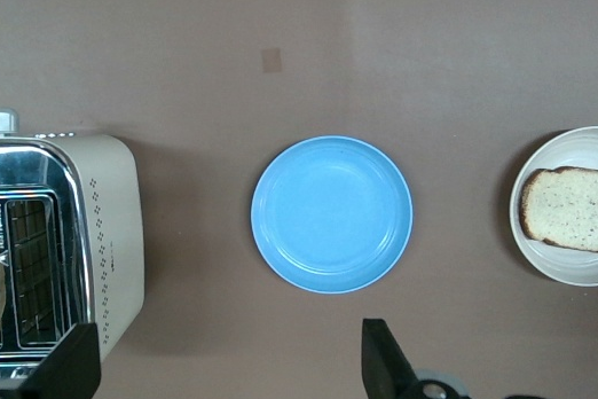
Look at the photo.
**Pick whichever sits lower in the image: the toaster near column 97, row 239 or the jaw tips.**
the jaw tips

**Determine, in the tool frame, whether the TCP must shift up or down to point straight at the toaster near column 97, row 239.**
down

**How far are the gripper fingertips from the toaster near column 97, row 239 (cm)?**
30.0 cm

